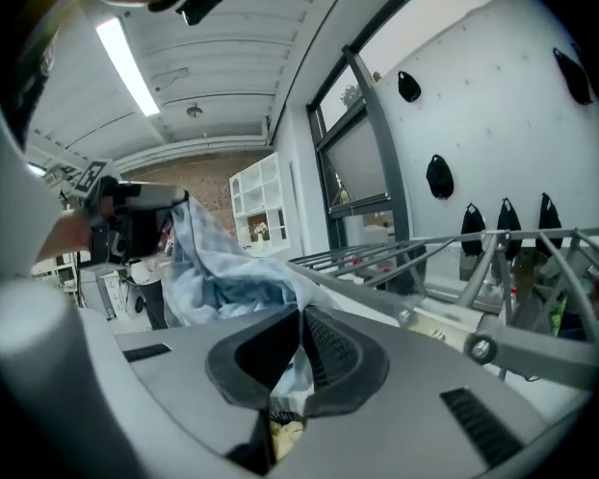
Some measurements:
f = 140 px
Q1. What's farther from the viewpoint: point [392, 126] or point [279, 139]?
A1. Point [279, 139]

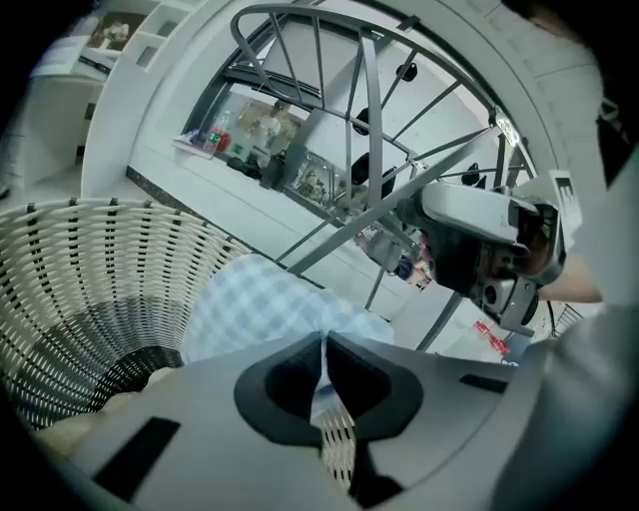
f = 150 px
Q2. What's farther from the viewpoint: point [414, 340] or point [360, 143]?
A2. Point [360, 143]

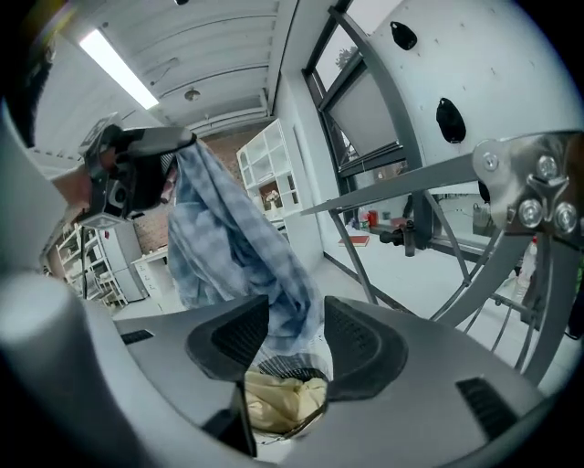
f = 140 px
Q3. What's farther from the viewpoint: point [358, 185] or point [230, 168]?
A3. Point [230, 168]

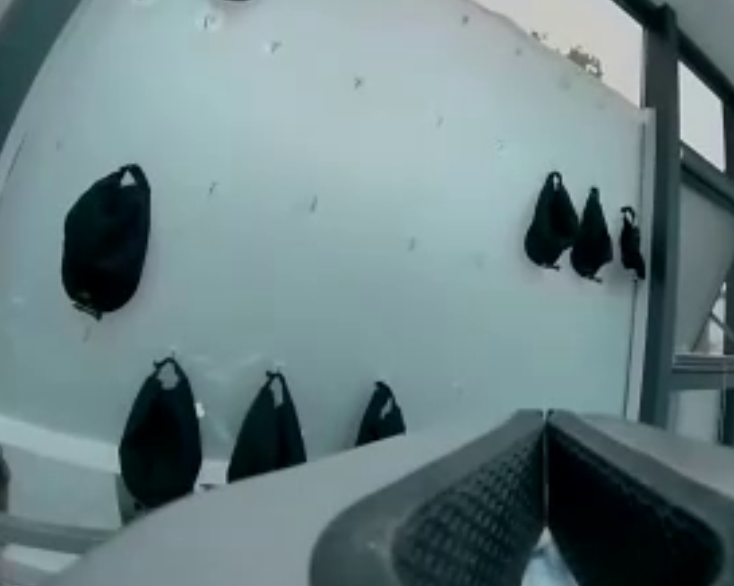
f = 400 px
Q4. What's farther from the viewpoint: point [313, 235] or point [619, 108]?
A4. Point [619, 108]

